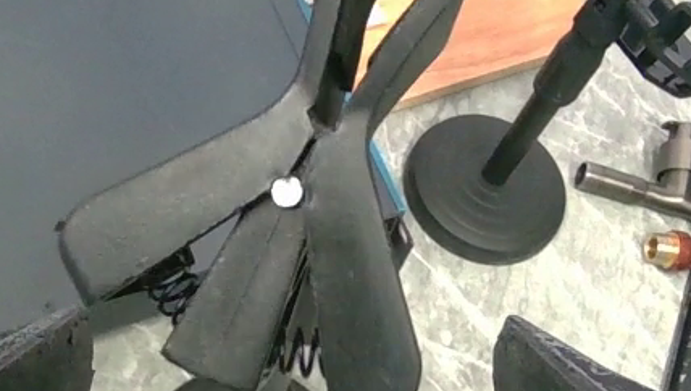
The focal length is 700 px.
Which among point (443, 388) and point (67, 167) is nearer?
point (67, 167)

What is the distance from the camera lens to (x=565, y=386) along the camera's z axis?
4.12 inches

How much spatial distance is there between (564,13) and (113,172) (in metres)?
0.378

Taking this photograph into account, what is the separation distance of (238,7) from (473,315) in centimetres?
24.0

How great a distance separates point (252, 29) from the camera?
1.409 ft

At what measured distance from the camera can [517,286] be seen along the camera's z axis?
0.446 meters

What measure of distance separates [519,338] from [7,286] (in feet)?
0.900

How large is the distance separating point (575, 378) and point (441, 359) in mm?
314

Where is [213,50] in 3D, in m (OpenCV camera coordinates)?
(-0.078, -0.085, 0.417)

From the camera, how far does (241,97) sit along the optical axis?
0.403 metres

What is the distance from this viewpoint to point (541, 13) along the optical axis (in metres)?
0.559

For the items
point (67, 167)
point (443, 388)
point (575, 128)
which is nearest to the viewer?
point (67, 167)

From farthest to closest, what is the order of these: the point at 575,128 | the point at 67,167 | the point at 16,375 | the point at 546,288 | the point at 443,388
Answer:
1. the point at 575,128
2. the point at 546,288
3. the point at 443,388
4. the point at 67,167
5. the point at 16,375

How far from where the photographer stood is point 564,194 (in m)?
0.473

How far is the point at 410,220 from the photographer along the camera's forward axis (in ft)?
1.491

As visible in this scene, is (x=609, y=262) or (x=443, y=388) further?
(x=609, y=262)

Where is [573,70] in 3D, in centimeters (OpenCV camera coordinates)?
(11.5, -6.3, 36.0)

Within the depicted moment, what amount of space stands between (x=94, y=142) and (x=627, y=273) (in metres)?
0.346

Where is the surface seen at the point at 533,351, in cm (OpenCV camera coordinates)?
(3.3, 2.8, 12.3)

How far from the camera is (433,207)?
1.467 feet

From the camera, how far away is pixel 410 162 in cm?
46.4

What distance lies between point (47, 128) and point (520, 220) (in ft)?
0.952

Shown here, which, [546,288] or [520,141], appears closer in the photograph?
[520,141]
